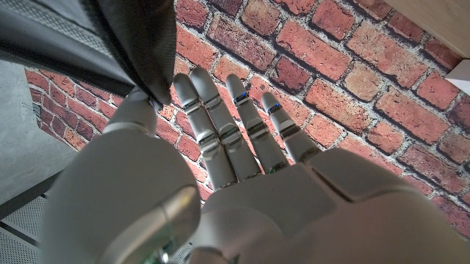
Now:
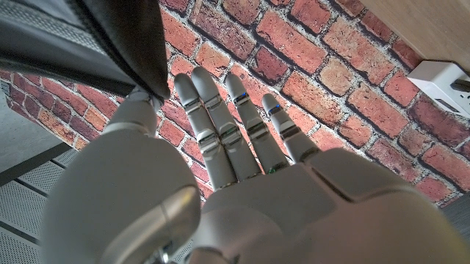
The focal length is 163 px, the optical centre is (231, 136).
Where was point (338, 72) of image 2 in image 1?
[365, 77]
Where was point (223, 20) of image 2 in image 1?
[242, 33]
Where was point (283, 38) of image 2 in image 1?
[305, 46]
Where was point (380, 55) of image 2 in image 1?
[411, 57]
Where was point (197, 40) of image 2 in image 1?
[215, 54]
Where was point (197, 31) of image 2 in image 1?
[215, 46]
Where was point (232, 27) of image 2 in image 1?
[251, 39]
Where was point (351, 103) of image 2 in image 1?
[379, 108]
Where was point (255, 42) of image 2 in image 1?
[275, 52]
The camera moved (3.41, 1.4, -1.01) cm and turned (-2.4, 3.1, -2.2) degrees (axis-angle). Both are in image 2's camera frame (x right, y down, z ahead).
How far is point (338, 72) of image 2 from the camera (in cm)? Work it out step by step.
Match in image 1: (365, 77)
Lens distortion: small, but non-square pixels can throw off triangulation
Depth by eye ≈ 41.7 cm
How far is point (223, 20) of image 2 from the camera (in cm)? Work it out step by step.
Match in image 1: (242, 33)
Lens distortion: small, but non-square pixels can throw off triangulation
Depth by eye ≈ 41.1 cm
